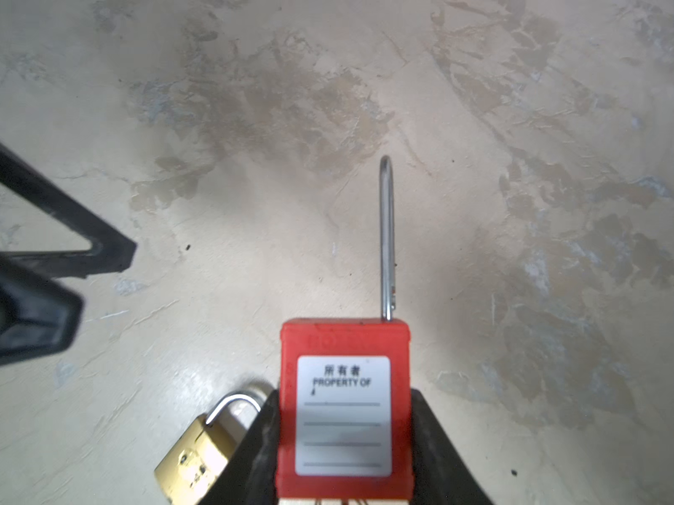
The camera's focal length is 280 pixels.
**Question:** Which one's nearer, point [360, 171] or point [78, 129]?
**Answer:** Point [360, 171] is closer to the camera.

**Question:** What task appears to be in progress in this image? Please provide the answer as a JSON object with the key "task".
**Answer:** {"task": "gripping or handling a red padlock"}

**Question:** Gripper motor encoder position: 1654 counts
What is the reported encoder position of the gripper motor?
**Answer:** 1654 counts

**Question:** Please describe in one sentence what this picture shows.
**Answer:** A red padlock with a white label reading "PROPERTY OF" is positioned between dark gripper fingers above a worn, pale surface, with a brass-coloured padlock lying nearby and a black object at the left edge.

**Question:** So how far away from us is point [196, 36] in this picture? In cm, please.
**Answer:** Around 26.3 cm.

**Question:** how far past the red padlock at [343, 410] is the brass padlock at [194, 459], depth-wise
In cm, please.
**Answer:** I'd say 9.7 cm.

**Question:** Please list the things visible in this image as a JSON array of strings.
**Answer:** ["red padlock with a white label", "brass-coloured padlock", "black gripper fingers", "black angular object at the left edge", "worn grey-beige surface"]

